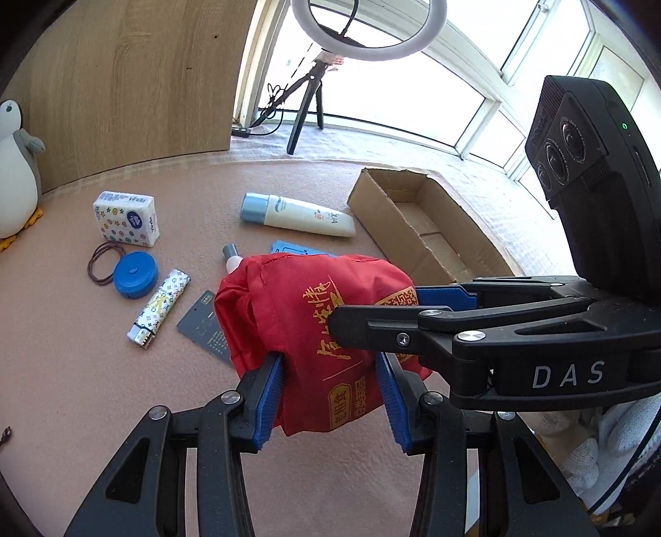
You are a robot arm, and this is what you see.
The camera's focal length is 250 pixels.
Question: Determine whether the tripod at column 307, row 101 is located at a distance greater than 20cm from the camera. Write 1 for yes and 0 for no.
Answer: 1

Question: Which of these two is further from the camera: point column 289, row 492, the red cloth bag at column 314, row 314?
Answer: It would be point column 289, row 492.

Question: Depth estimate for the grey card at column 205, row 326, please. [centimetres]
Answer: Roughly 19.9cm.

